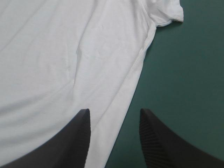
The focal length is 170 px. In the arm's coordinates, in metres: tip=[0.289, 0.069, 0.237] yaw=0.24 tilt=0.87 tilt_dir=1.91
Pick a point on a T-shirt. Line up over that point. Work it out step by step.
T-shirt: at (52, 52)
Spot straight below the gripper: (122, 147)
Offset right in the picture: about -0.139 m
Offset up in the picture: about 0.177 m
Picture right, in the arm's axes = (cos(yaw), sin(yaw)) = (cos(0.24), sin(0.24)) = (0.971, 0.238)
Picture up, in the arm's axes = (-sin(yaw), cos(yaw)) = (-0.238, 0.971)
Move = offset right * picture right + offset up * picture up = -0.139 * (0.971, 0.238) + 0.177 * (-0.238, 0.971) = (-0.177, 0.139) m
Goal = tip + move = (0.289, 0.069) + (-0.177, 0.139) = (0.112, 0.208) m
Length of the move = sqrt((-0.177)^2 + 0.139^2) = 0.225 m
Already lined up (within 0.02 m)? 0.225 >= 0.02, so no
